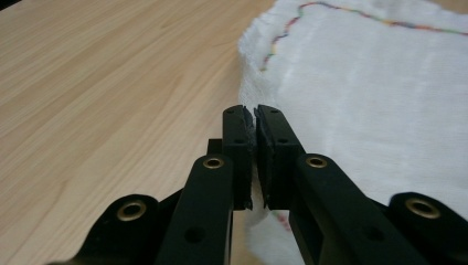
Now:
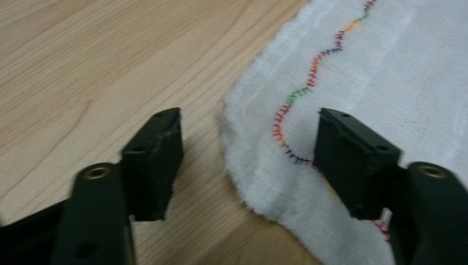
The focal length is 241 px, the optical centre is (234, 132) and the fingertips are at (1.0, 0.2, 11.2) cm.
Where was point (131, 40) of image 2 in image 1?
[93, 130]
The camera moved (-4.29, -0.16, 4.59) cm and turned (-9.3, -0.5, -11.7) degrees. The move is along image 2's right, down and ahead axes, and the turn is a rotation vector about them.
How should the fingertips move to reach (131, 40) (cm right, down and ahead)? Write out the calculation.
Match in image 1: (93, 130)
Lens distortion: small
Without the rotation = (93, 130) rotated by (9.3, 0.5, 11.7) degrees = (100, 62)
Shift in x = 100 - 131 = -31 px
Pixels from centre = 100 - 234 = -134 px
Depth = (focal length * move right - pixels from centre * move ahead) / shift = (241 * (-4.29) - (-134) * 4.59) / (-31) = (-1033.89 - (-615.06)) / (-31) = -418.83 / (-31) = 13.5 cm
Right of the camera = (x - centre x) * depth / focal length = (131 - 234) * 13.5 / 241 = -5.8 cm
Down from the camera = (y - centre y) * depth / focal length = (40 - 132) * 13.5 / 241 = -5.2 cm
From the fingertips = (right, down, depth) - fingertips = (-5.8, -5.2, 13.5) - (1.0, 0.2, 11.2) = (-6.8, -5.4, 2.3) cm
If I closed now, would that point be between the fingertips? no
